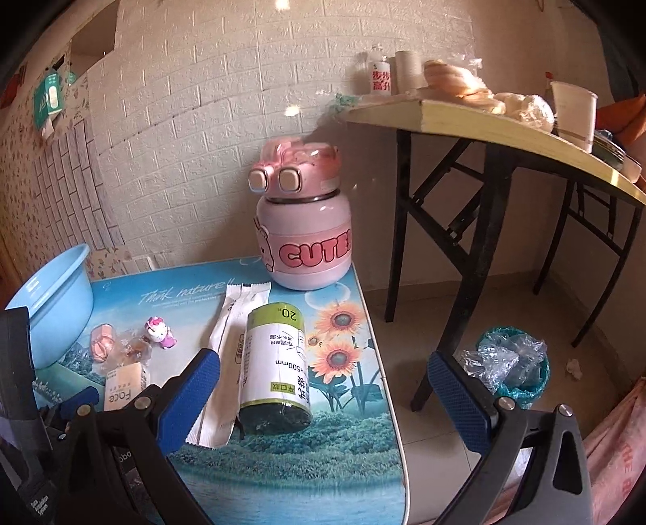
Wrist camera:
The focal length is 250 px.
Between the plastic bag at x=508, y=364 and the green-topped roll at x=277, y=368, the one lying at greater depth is the plastic bag.
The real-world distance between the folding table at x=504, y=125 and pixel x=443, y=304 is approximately 1.004 metres.
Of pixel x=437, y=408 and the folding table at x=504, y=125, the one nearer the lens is the folding table at x=504, y=125.
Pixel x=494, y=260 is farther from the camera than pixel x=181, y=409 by 0.863 metres.
